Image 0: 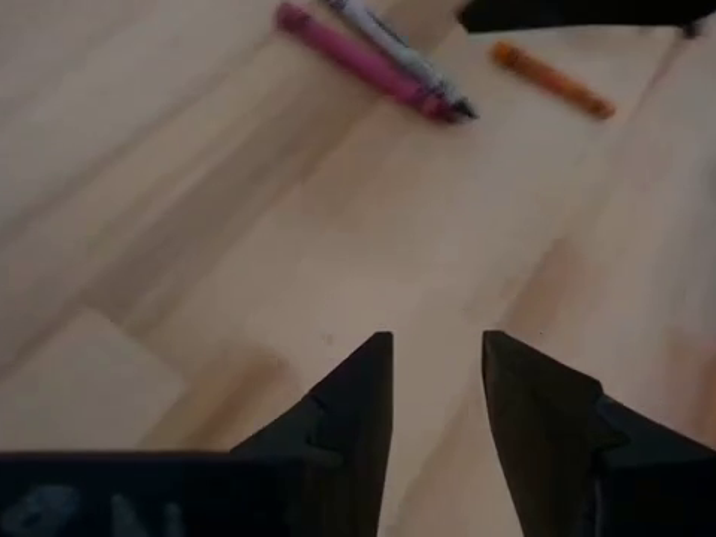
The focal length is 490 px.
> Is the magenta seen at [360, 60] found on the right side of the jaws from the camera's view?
No
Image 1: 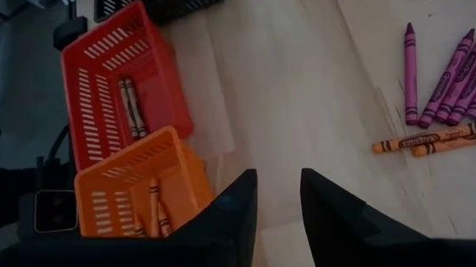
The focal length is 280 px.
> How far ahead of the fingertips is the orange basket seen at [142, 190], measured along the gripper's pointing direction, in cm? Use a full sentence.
Along the tool axis, the orange basket seen at [142, 190] sits beyond the tool tip by 15.2 centimetres.
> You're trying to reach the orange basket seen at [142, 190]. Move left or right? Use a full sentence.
The orange basket seen at [142, 190] lies to the gripper's left.
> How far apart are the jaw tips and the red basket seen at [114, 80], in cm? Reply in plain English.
Distance from the fingertips to the red basket seen at [114, 80]: 30.2 centimetres.
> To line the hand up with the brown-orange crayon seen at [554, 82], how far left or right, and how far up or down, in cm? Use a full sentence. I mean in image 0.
The gripper is lined up with the brown-orange crayon seen at [554, 82] once it moves 7.5 centimetres to the right and 6.4 centimetres up.
